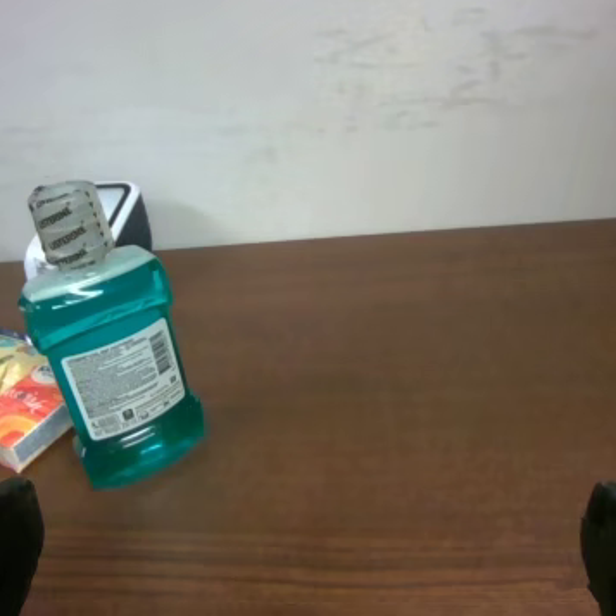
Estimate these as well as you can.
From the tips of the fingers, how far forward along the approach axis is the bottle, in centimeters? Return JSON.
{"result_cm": 18.1}
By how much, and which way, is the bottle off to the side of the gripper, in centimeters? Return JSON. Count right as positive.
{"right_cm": -10.9}
